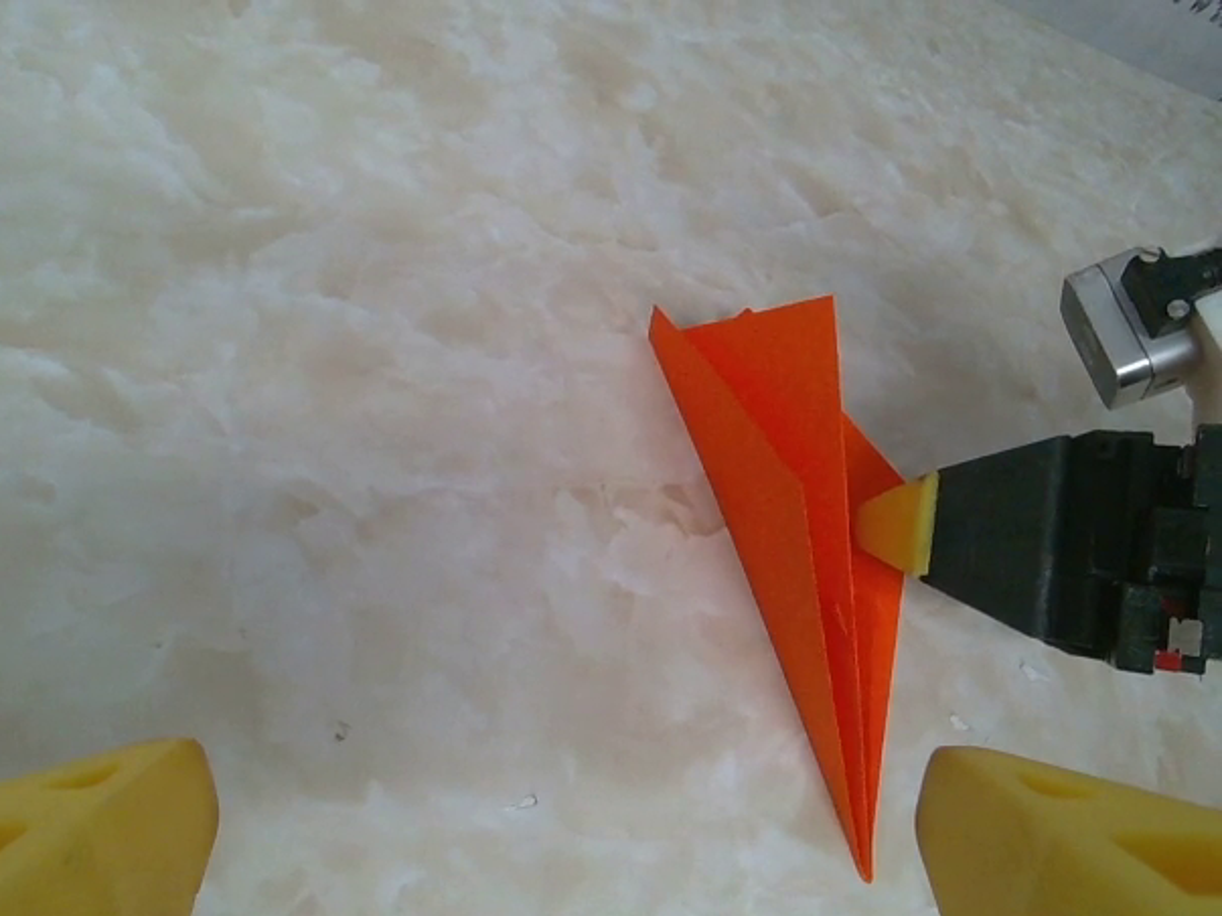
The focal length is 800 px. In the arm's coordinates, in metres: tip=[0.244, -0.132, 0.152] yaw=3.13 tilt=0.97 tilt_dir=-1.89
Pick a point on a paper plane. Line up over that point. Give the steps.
Paper plane: at (795, 507)
Spot straight below the gripper: (345, 833)
Offset right in the image ≈ 0.125 m
Offset up in the image ≈ 0.099 m
Image right, in the arm's axes = (cos(yaw), sin(yaw)) = (cos(3.13), sin(3.13)) = (-1.000, 0.012)
Image up, in the arm's axes = (-sin(yaw), cos(yaw)) = (-0.012, -1.000)
Move = offset right × image right + offset up × image up = 0.125 × (-1.000, 0.012) + 0.099 × (-0.012, -1.000) = (-0.126, -0.098) m
New position = tip + move = (0.244, -0.132) + (-0.126, -0.098) = (0.118, -0.230) m
Distance to move = √((-0.126)² + (-0.098)²) = 0.160 m
Lined up before the move (within 0.02 m)? 0.160 ≥ 0.02, so no
